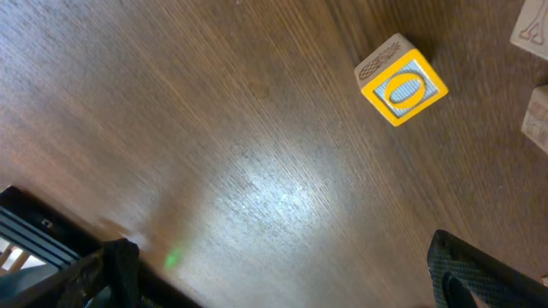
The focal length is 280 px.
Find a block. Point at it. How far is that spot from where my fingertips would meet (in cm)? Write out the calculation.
Where the fingertips would meet: pixel (271, 253), depth ≈ 9.5 cm
Block: pixel (400, 84), depth ≈ 13.3 cm
Ahead = object depth - fingertip depth = 13.3 - 9.5 = 3.8 cm
Right of the fingertips ≈ 6.1 cm
Down from the fingertips ≈ -6.7 cm
Total distance = sqrt(ahead^2 + right^2 + down^2) = sqrt(3.8^2 + 6.1^2 + (-6.7)^2) = 9.8 cm
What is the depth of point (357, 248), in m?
0.260
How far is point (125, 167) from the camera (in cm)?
23.3
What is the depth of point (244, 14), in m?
0.150
